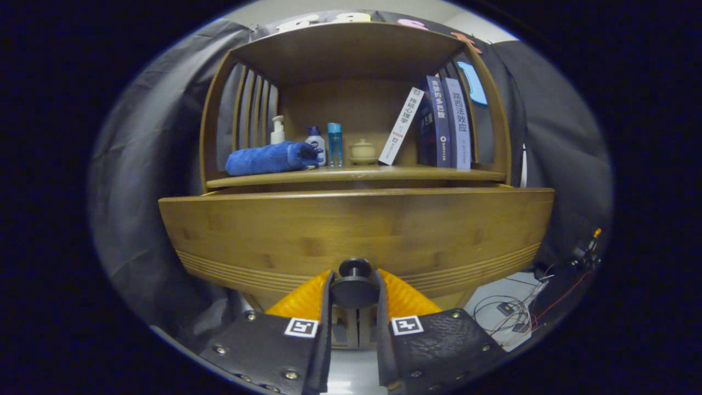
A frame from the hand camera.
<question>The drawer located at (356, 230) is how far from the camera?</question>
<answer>Approximately 138 mm.</answer>
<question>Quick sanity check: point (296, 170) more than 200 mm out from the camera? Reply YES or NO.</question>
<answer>YES</answer>
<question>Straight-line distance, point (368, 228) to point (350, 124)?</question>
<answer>~538 mm</answer>
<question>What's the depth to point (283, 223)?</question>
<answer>It's 137 mm away.</answer>
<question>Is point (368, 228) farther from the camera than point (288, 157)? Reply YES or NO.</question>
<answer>NO</answer>
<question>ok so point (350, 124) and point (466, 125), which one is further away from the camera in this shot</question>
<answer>The more distant is point (350, 124).</answer>
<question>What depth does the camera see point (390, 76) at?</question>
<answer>456 mm or so.</answer>
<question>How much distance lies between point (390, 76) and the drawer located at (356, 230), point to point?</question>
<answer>631 mm or so.</answer>
